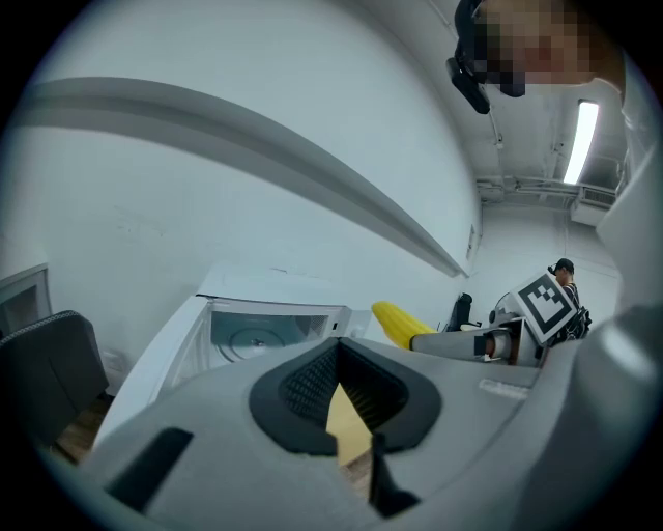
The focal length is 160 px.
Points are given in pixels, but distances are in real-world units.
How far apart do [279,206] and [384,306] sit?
631 mm

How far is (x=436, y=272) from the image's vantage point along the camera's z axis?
1.755 metres

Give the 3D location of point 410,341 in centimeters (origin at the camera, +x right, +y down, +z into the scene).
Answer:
(9.1, 9.4, 16.5)

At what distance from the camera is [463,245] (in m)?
1.824

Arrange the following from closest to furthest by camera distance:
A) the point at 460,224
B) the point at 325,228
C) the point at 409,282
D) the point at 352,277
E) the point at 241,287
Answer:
1. the point at 241,287
2. the point at 325,228
3. the point at 352,277
4. the point at 409,282
5. the point at 460,224

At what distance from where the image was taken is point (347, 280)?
95.1 cm

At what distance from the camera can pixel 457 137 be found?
52.77 inches

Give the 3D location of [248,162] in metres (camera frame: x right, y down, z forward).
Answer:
(-0.366, -0.426, 0.544)

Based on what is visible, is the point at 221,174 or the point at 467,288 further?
the point at 467,288

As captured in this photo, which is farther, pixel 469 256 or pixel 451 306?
pixel 451 306

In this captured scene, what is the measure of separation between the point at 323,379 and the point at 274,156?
79.9cm

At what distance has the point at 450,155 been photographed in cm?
122.9

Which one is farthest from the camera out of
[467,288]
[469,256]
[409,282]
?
[467,288]

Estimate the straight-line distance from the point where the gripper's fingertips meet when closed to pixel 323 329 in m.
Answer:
0.345

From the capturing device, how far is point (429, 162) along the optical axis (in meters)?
1.000

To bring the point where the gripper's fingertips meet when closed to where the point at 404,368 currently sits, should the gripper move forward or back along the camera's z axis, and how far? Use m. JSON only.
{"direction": "back", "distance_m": 0.050}

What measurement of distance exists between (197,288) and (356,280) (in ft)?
2.797

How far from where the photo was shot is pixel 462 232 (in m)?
1.713

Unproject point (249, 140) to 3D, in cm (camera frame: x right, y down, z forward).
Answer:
(-36.8, -52.9, 52.1)

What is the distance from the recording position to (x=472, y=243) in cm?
222.9

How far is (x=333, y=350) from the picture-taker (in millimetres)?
93

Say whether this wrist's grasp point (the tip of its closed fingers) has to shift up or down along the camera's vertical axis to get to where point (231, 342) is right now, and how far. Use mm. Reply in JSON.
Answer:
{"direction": "down", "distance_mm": 195}

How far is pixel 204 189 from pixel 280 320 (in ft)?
2.024

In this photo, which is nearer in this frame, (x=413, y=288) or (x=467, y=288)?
(x=413, y=288)

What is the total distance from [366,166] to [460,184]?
1.678m

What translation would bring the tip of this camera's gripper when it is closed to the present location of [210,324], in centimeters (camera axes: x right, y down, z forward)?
(-26.3, 7.2, 15.0)

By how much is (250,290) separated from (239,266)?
1.099 feet
